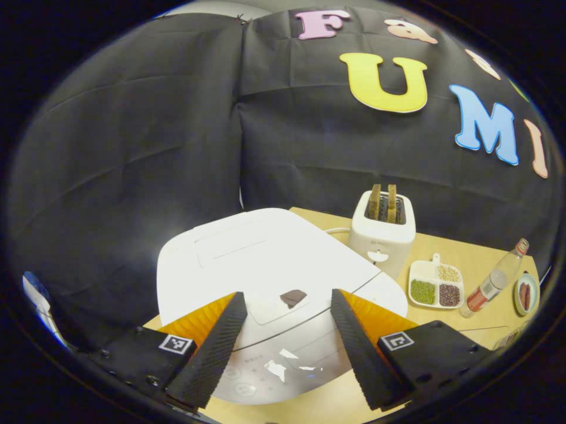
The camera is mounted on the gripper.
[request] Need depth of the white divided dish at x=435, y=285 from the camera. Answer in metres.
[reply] 0.318
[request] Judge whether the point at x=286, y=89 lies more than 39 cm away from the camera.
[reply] Yes
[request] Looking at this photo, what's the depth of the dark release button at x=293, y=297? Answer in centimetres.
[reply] 17.0
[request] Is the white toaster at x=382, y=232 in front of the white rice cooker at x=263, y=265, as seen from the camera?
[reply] No
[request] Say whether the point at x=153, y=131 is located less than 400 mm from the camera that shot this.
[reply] No
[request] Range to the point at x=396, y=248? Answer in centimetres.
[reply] 31.0
